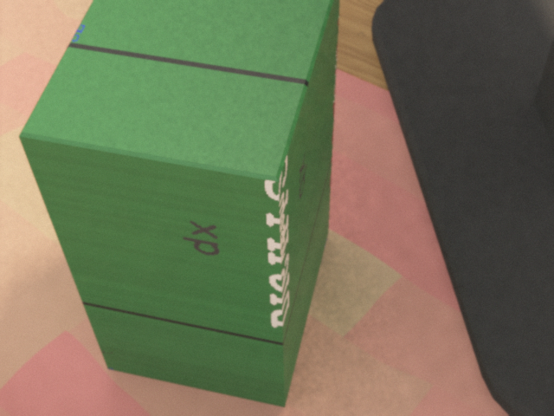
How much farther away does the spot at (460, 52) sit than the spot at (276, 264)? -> 157 millimeters.
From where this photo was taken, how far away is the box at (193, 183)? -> 206 millimeters.
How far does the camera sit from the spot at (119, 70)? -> 219 millimeters.
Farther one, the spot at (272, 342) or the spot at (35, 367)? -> The spot at (35, 367).
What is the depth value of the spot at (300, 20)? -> 229 millimeters.
